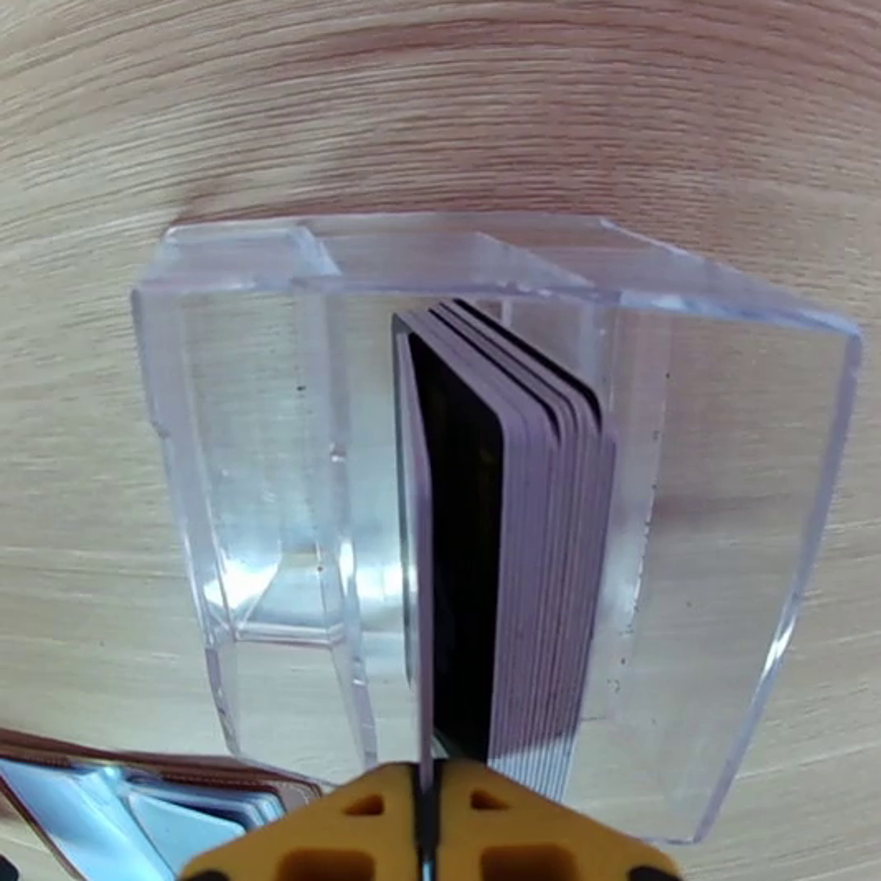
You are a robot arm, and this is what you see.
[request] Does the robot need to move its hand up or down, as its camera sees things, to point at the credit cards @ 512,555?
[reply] Up
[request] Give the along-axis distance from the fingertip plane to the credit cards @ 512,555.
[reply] 13 mm
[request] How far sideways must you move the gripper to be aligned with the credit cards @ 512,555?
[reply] 10 mm to the right
